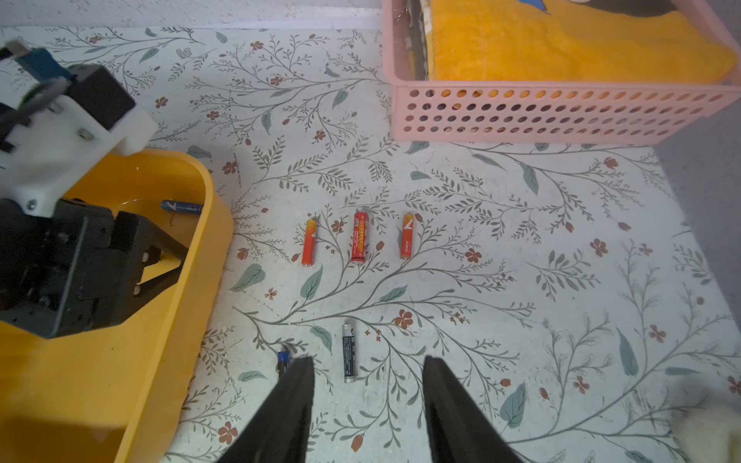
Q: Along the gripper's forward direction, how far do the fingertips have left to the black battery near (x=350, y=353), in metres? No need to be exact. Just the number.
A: 0.09
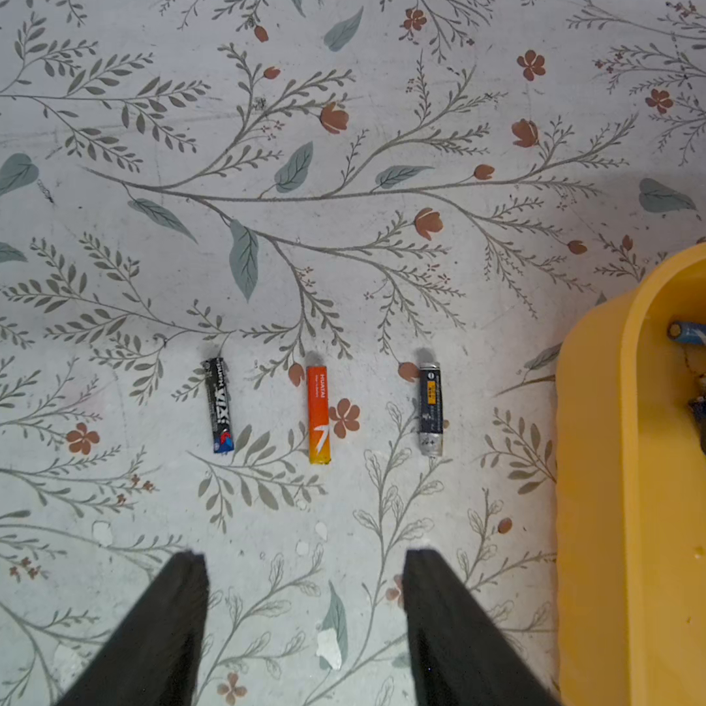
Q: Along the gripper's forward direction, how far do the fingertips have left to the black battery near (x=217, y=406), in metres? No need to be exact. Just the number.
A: 0.11
